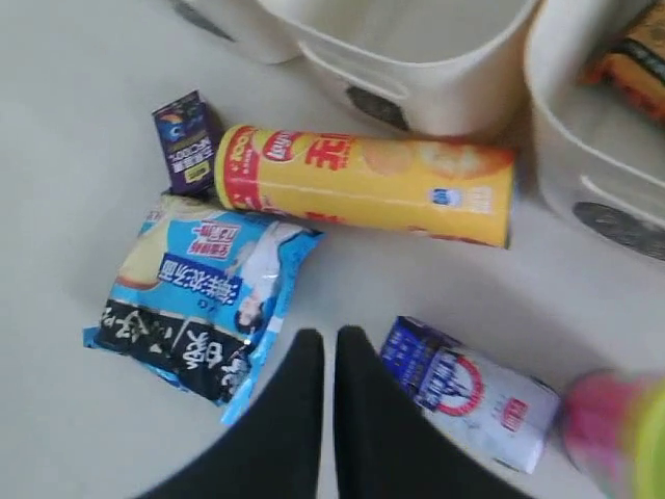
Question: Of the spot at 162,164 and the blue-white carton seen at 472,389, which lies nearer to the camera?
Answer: Closer: the blue-white carton seen at 472,389

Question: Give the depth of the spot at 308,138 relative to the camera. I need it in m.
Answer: Around 0.372 meters.

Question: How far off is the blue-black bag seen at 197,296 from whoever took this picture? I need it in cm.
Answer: 37.5 centimeters from the camera.

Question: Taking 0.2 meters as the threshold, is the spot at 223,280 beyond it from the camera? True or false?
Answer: True

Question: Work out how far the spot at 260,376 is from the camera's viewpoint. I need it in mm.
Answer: The spot at 260,376 sits about 394 millimeters away.

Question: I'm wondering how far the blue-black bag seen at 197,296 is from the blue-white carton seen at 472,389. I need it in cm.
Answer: Just about 19.9 centimeters.

